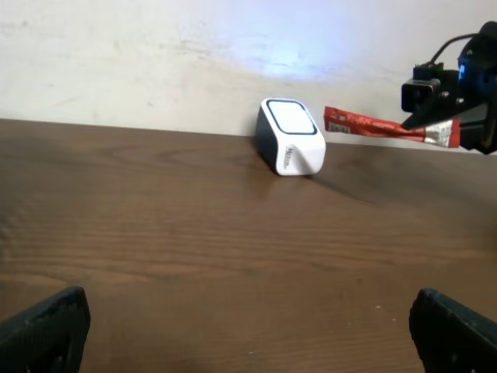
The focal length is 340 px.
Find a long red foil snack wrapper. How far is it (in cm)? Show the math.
Pixel: (439, 135)
Edge pixels: (325, 121), (458, 134)
Apparent size = √((458 − 325)² + (134 − 121)²) = 134 px
Actual size ≈ 14.2 cm
Depth = focal length × actual size / apparent size = 340 × 14.2 / 134 = 36.0 cm
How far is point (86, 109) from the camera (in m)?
0.56
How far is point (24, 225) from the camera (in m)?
0.34
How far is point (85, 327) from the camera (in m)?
0.10
